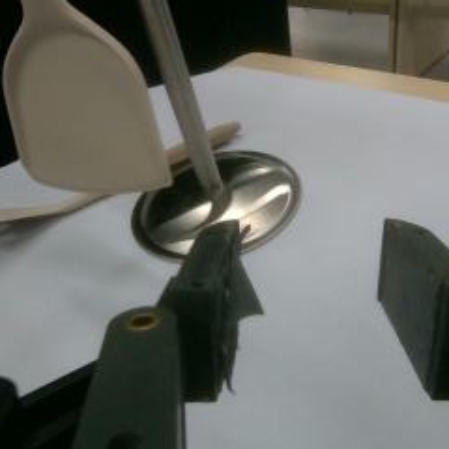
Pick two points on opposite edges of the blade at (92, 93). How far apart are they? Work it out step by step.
Real size ≈ 8.5 cm
Endpoints: (10, 114), (144, 81)
Size in the image = sqrt((144 - 10)^2 + (114 - 81)^2) = 138 px
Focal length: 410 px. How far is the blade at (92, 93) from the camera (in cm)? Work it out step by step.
Distance = focal length * real size / size in the image = 410 * 8.5 / 138 = 25.3 cm
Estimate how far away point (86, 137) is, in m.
0.253
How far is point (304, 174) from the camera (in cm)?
35.6
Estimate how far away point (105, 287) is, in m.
0.291
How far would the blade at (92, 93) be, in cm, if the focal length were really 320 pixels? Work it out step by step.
Distance = focal length * real size / size in the image = 320 * 8.5 / 138 = 19.7 cm
